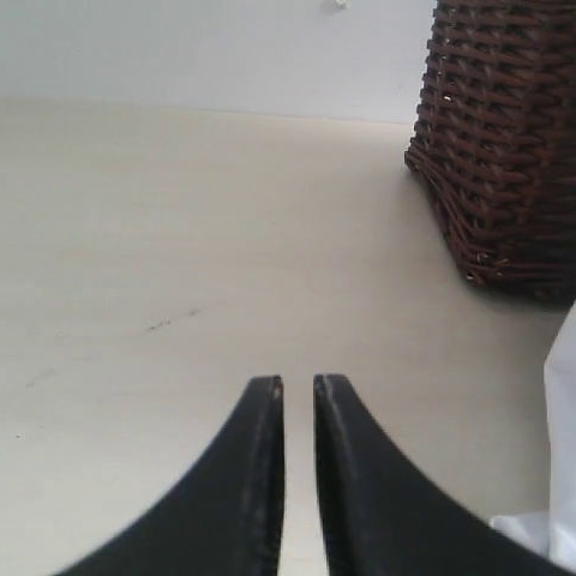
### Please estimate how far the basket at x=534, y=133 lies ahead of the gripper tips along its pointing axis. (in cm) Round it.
25

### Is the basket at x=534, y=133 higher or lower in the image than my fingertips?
higher

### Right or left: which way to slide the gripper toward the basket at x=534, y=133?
right

